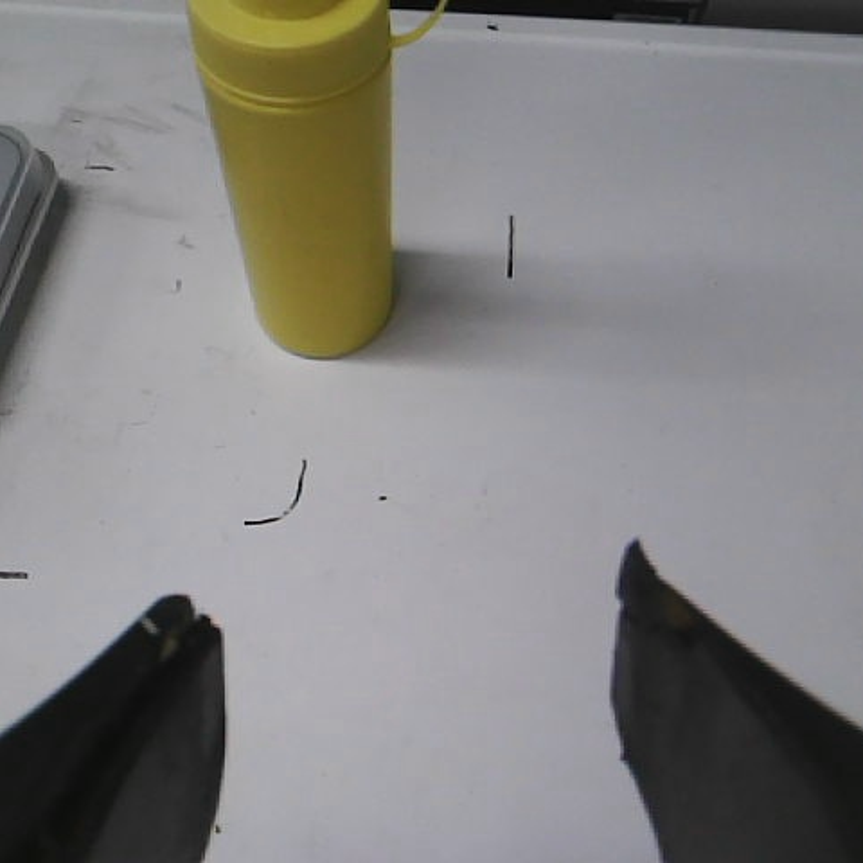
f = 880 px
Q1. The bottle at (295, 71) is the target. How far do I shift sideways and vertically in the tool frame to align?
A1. 0.033 metres to the left / 0.073 metres up

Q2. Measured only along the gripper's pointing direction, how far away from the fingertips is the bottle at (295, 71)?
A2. approx. 0.177 metres

